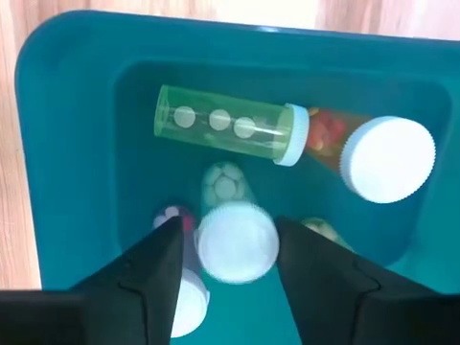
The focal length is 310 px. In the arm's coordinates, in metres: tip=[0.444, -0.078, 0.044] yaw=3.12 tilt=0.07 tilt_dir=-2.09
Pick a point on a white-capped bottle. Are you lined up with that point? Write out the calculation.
White-capped bottle: at (235, 241)
Where the gripper would land: (231, 227)
Gap right in the picture ~ 0.000 m
Gap up in the picture ~ 0.002 m
Picture right, in the arm's axes = (cos(yaw), sin(yaw)) = (cos(3.12), sin(3.12)) = (-1.000, 0.022)
Picture up, in the arm's axes = (-sin(yaw), cos(yaw)) = (-0.022, -1.000)
Move = gap right * picture right + gap up * picture up = 0.000 * (-1.000, 0.022) + 0.002 * (-0.022, -1.000) = (0.000, -0.002) m
New position = tip + move = (0.444, -0.078) + (0.000, -0.002) = (0.444, -0.080) m
Length of the move = sqrt(0.000**2 + (-0.002)**2) = 0.002 m
Lined up (within 0.02 m)? 0.002 < 0.02, so yes
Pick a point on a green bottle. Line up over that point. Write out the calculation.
Green bottle: at (226, 125)
Where the gripper would land: (231, 227)
Gap right in the picture ~ 0.002 m
Gap up in the picture ~ 0.030 m
Picture right, in the arm's axes = (cos(yaw), sin(yaw)) = (cos(3.12), sin(3.12)) = (-1.000, 0.022)
Picture up, in the arm's axes = (-sin(yaw), cos(yaw)) = (-0.022, -1.000)
Move = gap right * picture right + gap up * picture up = 0.002 * (-1.000, 0.022) + 0.030 * (-0.022, -1.000) = (-0.003, -0.030) m
New position = tip + move = (0.444, -0.078) + (-0.003, -0.030) = (0.441, -0.108) m
Length of the move = sqrt((-0.003)**2 + (-0.030)**2) = 0.030 m
Lined up already (within 0.02 m)? 0.030 >= 0.02, so no
